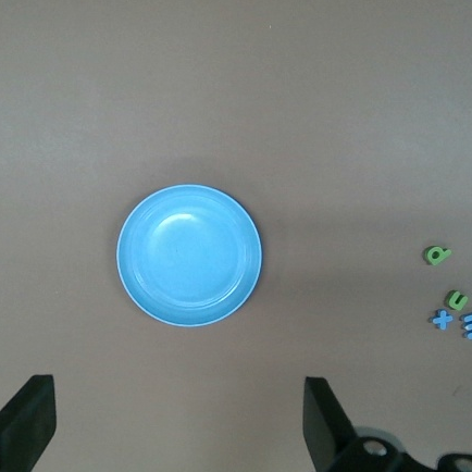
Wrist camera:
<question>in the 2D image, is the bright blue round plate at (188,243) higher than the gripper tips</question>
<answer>Yes.</answer>
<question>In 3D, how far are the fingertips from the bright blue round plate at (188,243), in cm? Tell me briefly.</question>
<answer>Right now, the bright blue round plate at (188,243) is 44.1 cm from the gripper tips.</answer>
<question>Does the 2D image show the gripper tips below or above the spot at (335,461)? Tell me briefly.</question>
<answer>In the 2D image, the gripper tips are above the spot at (335,461).</answer>
